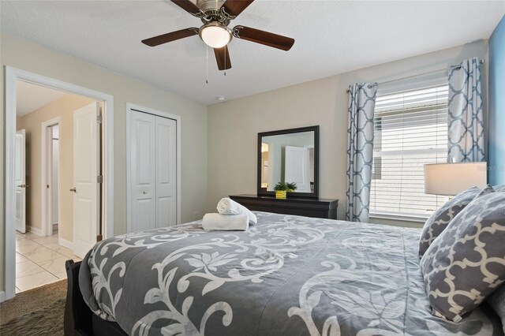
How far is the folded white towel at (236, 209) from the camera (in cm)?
185.0
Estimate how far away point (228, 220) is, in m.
1.74
